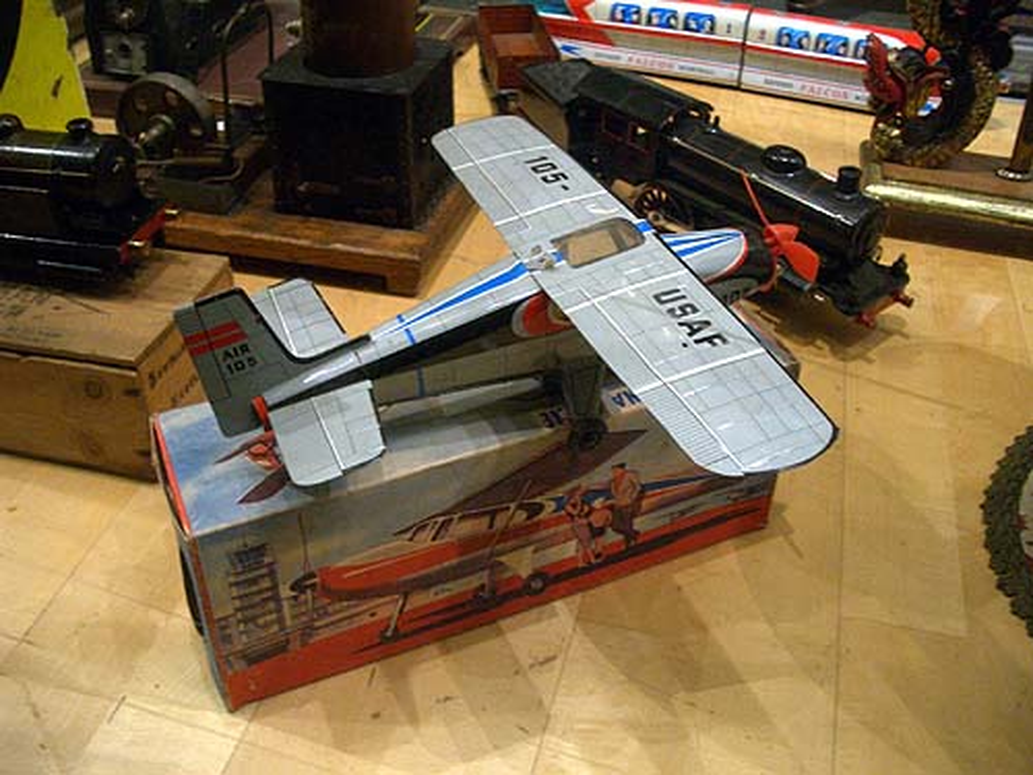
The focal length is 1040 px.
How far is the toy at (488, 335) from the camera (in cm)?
53.7
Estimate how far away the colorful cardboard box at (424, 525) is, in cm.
61.0
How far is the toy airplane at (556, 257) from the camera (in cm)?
53.7
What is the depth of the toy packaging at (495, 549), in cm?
61.0
